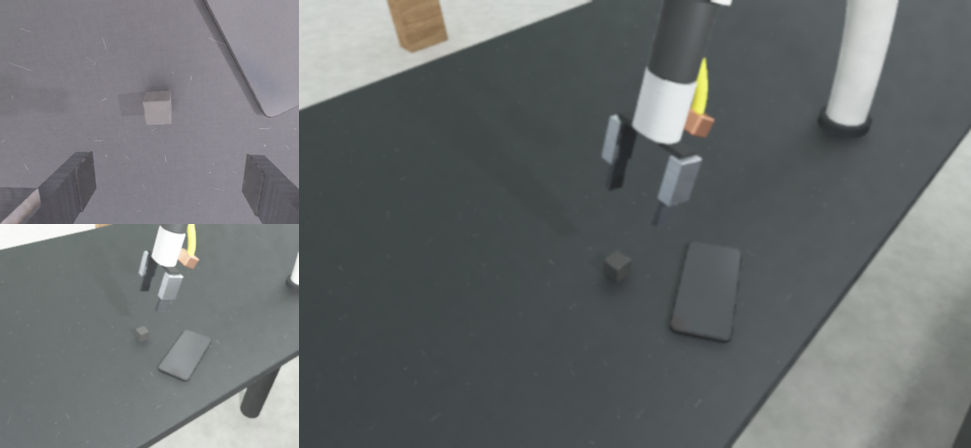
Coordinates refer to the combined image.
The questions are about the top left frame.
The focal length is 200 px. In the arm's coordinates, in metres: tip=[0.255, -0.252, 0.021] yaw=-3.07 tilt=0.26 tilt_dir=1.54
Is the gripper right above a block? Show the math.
Block: pixel (157, 107)
Going straight down, the gripper lands at: (173, 85)
Error right in the picture ~ -0.014 m
Error up in the picture ~ -0.012 m
Picture right, in the arm's axes = (cos(yaw), sin(yaw)) = (cos(-3.07), sin(-3.07)) = (-0.997, -0.072)
Picture up, in the arm's axes = (-sin(yaw), cos(yaw)) = (0.072, -0.997)
Move = error right * picture right + error up * picture up = -0.014 * (-0.997, -0.072) + (-0.012) * (0.072, -0.997) = (0.013, 0.013) m
Target = tip + move = (0.255, -0.252) + (0.013, 0.013) = (0.268, -0.239) m
Length of the move = sqrt(0.013**2 + 0.013**2) = 0.018 m
Lined up (within 0.02 m)? 0.018 < 0.02, so yes
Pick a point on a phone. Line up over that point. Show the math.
Phone: pixel (280, 49)
Going straight down, the gripper lands at: (173, 85)
Error right in the picture ~ 0.089 m
Error up in the picture ~ 0.037 m
Picture right, in the arm's axes = (cos(yaw), sin(yaw)) = (cos(-3.07), sin(-3.07)) = (-0.997, -0.072)
Picture up, in the arm's axes = (-sin(yaw), cos(yaw)) = (0.072, -0.997)
Move = error right * picture right + error up * picture up = 0.089 * (-0.997, -0.072) + 0.037 * (0.072, -0.997) = (-0.086, -0.043) m
Target = tip + move = (0.255, -0.252) + (-0.086, -0.043) = (0.169, -0.295) m
Length of the move = sqrt((-0.086)**2 + (-0.043)**2) = 0.096 m
Lined up before the move (within 0.02 m)? 0.096 >= 0.02, so no
